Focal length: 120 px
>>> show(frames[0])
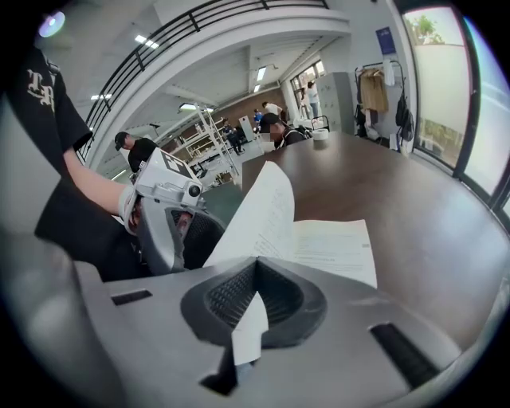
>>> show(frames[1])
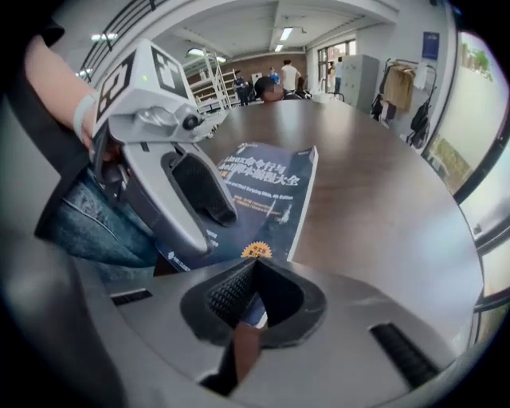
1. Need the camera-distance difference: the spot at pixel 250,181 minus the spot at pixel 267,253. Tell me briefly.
Roughly 61 millimeters farther from the camera.
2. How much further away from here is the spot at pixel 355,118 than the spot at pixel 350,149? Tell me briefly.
About 145 millimeters.
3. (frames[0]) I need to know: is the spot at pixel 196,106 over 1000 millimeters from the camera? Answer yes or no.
yes
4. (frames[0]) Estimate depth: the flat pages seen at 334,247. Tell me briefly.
Close to 206 millimeters.
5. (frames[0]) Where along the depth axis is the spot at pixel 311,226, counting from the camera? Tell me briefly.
The spot at pixel 311,226 sits about 260 millimeters away.
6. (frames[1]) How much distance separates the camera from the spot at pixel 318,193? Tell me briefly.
192 millimeters.
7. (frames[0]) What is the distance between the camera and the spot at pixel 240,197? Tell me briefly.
Estimated at 2050 millimeters.
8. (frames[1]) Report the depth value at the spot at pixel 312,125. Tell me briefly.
Roughly 364 millimeters.
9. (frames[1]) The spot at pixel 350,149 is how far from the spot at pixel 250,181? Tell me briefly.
Roughly 287 millimeters in a straight line.
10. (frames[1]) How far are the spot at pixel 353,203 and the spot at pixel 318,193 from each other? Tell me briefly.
Approximately 63 millimeters.
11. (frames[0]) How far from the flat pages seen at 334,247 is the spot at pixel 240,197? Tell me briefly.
Estimated: 1899 millimeters.
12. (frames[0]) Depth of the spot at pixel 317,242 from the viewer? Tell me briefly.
The camera is 227 millimeters from the spot at pixel 317,242.
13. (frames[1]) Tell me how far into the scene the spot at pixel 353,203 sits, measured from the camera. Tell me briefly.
Close to 170 millimeters.
